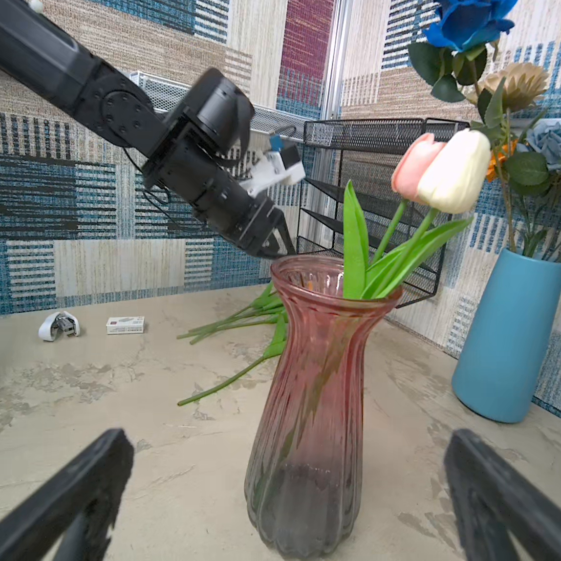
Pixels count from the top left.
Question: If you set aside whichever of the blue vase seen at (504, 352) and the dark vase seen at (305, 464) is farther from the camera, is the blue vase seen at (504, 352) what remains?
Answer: No

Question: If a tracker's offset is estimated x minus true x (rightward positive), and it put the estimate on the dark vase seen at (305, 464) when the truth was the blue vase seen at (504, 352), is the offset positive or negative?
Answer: Negative

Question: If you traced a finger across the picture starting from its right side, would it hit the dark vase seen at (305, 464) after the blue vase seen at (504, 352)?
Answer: Yes

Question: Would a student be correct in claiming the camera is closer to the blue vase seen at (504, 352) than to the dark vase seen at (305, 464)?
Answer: No

